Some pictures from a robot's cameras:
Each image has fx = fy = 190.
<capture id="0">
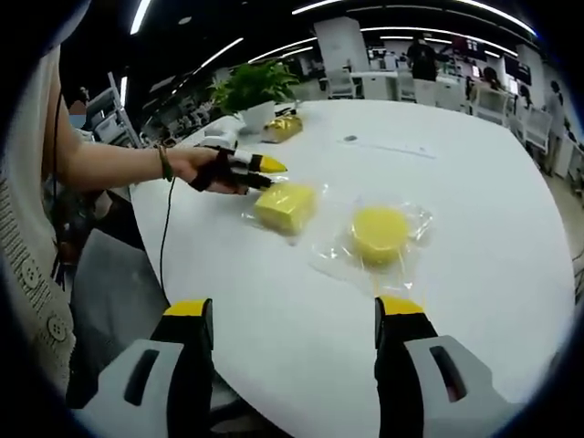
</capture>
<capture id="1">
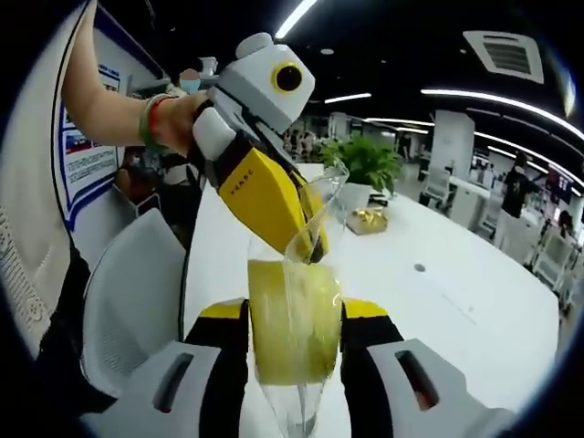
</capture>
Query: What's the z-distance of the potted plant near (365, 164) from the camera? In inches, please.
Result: roughly 28 inches
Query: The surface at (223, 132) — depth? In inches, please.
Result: roughly 4 inches
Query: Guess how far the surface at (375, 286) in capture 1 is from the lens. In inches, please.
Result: roughly 16 inches
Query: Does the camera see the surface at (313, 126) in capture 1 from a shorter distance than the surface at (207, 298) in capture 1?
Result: nope
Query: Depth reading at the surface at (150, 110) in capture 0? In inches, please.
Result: roughly 148 inches
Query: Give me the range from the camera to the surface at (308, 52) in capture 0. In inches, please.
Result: roughly 151 inches
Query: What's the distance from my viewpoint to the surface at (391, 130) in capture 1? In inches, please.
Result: roughly 180 inches
